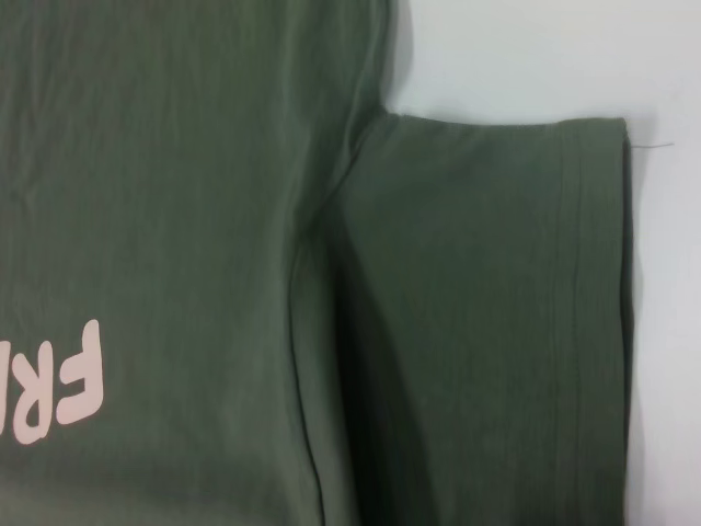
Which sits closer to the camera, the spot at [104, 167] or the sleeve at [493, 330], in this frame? the sleeve at [493, 330]
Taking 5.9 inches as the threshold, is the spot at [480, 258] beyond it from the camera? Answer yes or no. yes
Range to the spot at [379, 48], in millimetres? 263 millimetres
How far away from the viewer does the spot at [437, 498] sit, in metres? 0.211 metres
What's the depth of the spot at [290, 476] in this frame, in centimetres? 23.5 centimetres
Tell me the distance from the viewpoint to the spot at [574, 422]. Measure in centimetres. 19.4 centimetres
